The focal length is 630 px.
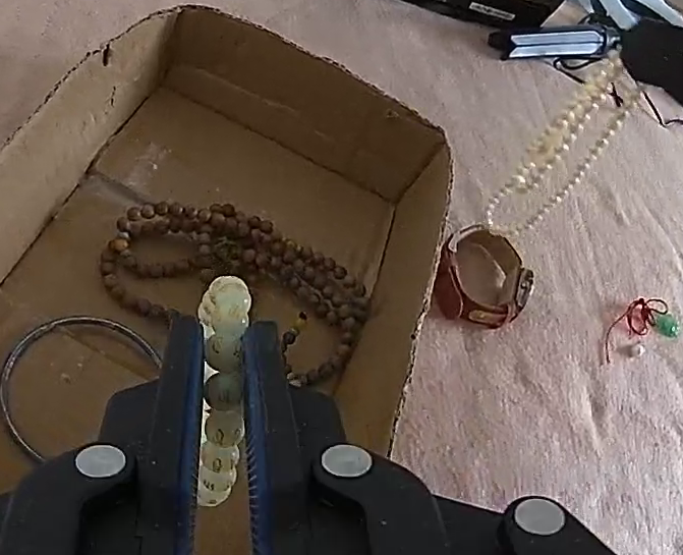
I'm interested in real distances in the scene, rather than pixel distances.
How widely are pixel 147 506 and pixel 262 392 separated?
0.095 ft

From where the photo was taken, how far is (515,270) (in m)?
0.359

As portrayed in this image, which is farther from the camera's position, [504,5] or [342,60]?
[504,5]

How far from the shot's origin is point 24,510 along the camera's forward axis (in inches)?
2.65

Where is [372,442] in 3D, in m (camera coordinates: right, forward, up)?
(0.013, 0.227, -0.061)

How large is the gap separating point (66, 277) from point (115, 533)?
21.3 centimetres

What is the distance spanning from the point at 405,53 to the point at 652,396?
0.304m

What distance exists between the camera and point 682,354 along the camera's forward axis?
1.316ft

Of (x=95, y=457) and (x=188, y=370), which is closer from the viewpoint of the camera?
(x=95, y=457)

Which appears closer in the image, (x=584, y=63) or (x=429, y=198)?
(x=429, y=198)

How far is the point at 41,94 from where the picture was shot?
30.6 centimetres

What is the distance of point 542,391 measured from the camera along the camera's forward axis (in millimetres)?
337

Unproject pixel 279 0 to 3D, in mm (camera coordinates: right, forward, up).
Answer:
(-42, 434, 205)

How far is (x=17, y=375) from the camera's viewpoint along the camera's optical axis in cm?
22.8

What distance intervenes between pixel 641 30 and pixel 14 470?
262 millimetres

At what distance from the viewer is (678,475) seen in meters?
0.347

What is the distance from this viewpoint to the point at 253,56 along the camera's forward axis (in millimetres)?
314

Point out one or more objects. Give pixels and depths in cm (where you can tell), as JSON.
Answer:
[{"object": "long white pearl necklace", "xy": [553, 159]}, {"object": "pink bed blanket", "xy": [675, 373], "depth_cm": 38.9}, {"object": "open brown cardboard box", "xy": [54, 108], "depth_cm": 23.7}, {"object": "pale cream beaded bracelet", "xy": [222, 342]}]
